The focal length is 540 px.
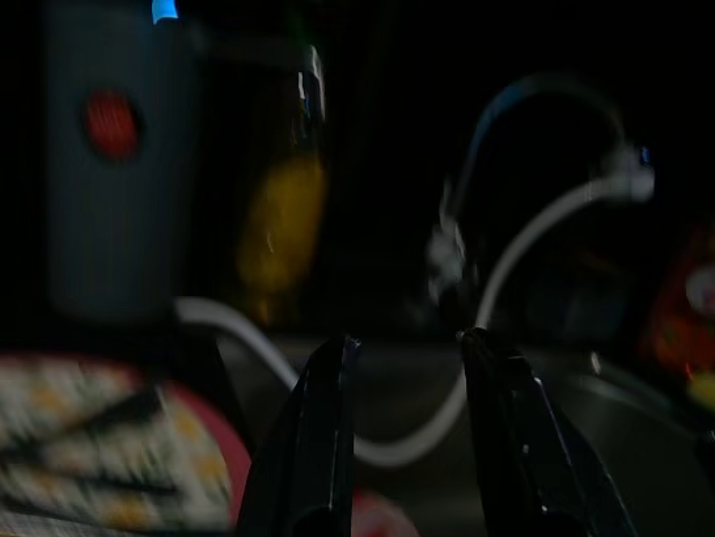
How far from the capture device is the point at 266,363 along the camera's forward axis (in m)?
0.488

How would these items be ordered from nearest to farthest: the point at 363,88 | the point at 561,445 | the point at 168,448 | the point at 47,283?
the point at 561,445 < the point at 168,448 < the point at 47,283 < the point at 363,88

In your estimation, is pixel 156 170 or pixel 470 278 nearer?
pixel 156 170

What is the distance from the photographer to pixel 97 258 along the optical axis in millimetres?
416

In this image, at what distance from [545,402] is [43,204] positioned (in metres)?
0.446

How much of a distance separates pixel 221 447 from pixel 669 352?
2.073ft

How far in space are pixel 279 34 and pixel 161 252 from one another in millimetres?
223

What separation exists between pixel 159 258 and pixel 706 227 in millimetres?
657

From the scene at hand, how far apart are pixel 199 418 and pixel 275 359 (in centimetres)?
17.3

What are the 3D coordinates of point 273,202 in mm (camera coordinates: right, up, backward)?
(-83, 65, -523)

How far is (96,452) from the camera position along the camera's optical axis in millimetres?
274

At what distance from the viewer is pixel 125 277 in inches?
16.87

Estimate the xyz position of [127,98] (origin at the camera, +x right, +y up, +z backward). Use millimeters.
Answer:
(-165, 122, -381)

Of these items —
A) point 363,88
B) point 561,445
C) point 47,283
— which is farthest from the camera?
point 363,88

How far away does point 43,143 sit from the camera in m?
0.405

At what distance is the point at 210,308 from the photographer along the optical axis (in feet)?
1.617

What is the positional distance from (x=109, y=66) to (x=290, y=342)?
0.934 feet

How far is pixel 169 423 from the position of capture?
308 mm

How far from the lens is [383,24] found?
56.6 cm

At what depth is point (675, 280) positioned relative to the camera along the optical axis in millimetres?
708

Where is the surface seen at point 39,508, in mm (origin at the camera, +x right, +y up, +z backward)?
(-141, -107, -232)

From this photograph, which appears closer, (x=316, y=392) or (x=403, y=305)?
(x=316, y=392)

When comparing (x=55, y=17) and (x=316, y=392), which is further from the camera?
(x=55, y=17)
